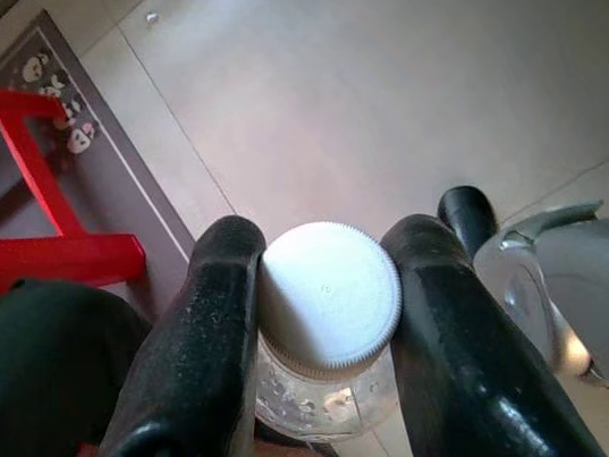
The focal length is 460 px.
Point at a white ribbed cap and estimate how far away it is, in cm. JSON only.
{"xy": [328, 288], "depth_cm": 8.2}
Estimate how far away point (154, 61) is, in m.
0.738
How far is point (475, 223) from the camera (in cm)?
61.2
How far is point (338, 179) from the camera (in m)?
0.664
